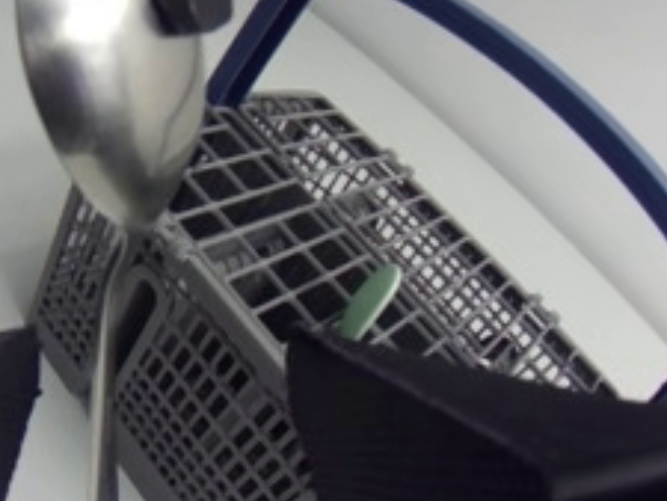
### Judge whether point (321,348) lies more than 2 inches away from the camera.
Yes

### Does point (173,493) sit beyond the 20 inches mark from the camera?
No

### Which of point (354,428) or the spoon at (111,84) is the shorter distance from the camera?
The spoon at (111,84)

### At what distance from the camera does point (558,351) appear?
Approx. 11.5 inches

